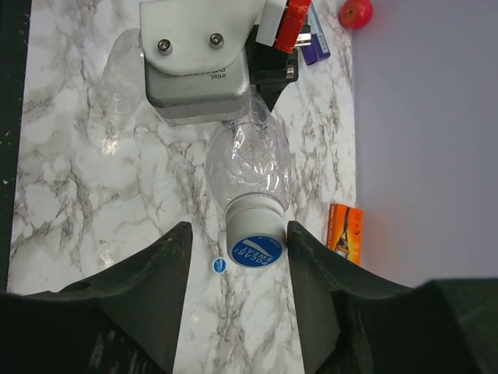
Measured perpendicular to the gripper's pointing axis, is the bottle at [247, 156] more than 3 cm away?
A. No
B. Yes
A
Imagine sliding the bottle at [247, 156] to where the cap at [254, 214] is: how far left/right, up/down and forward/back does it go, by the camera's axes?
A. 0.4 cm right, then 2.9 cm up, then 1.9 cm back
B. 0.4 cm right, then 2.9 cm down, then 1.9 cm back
B
